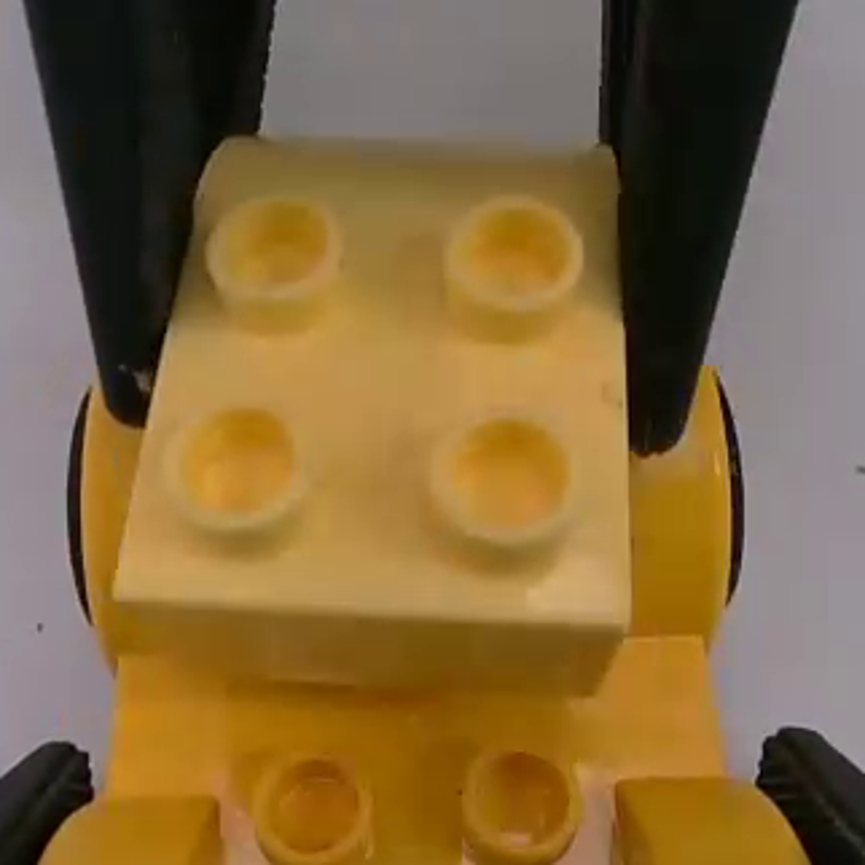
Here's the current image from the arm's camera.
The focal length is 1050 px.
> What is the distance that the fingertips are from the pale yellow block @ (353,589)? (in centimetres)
3.6cm
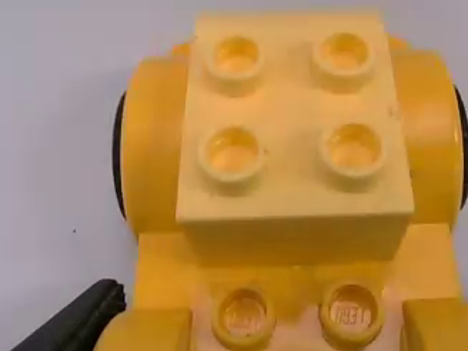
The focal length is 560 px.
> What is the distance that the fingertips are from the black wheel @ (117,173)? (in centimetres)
4.0cm
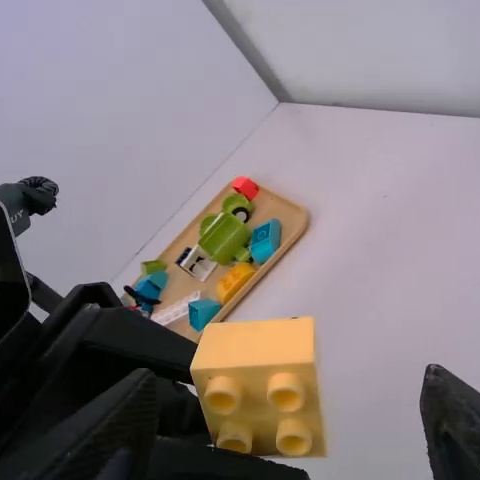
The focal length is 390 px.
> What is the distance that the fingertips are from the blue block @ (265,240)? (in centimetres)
40.5cm
